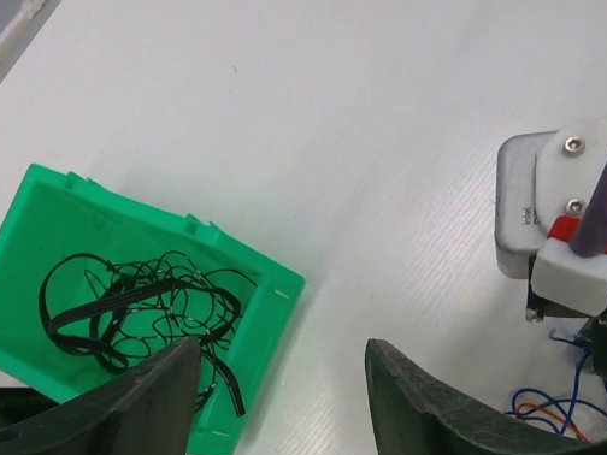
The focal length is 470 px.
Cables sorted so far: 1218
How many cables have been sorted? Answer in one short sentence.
1218 cables have been sorted so far.

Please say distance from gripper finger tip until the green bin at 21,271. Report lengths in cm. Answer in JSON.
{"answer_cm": 22.9}

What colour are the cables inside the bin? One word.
Black

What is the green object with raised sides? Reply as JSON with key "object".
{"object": "bin"}

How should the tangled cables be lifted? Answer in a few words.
Gently, without yanking the tangle.

